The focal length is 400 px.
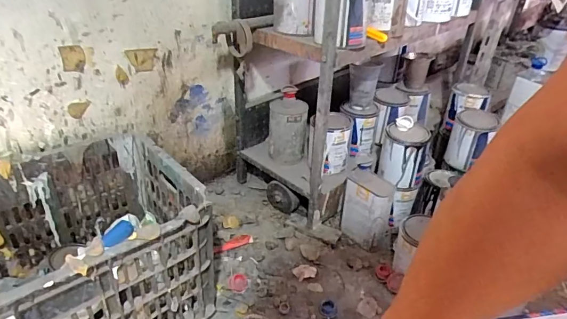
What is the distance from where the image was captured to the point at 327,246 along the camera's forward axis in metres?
0.984

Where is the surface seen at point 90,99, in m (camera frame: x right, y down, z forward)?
(-0.406, -0.126, 0.836)

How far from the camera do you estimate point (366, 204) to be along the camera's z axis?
0.921 m

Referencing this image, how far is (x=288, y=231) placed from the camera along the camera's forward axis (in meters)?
1.015

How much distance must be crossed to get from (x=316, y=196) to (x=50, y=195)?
56.6 centimetres

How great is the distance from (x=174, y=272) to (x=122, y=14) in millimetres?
516

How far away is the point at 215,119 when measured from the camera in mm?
1099

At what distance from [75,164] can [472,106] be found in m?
1.054

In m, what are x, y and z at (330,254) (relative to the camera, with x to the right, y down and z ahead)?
(0.113, 0.230, 0.965)

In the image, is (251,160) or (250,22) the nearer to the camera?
(250,22)

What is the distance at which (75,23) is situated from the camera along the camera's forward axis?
0.744 meters

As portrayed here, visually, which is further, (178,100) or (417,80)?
(417,80)

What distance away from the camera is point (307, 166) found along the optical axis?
1.065 meters

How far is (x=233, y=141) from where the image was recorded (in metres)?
1.177

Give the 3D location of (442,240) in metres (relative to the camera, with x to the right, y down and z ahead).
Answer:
(0.116, 0.059, 0.290)

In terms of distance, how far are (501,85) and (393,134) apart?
97.6 cm

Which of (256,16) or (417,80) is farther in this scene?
(417,80)

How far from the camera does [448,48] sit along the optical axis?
206.2 centimetres

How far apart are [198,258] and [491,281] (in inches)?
19.73

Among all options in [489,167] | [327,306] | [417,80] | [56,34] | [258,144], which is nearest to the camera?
[489,167]

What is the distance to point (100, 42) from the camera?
2.600ft

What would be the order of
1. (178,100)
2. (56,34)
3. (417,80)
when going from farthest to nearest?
(417,80), (178,100), (56,34)

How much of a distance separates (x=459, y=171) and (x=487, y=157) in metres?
0.883
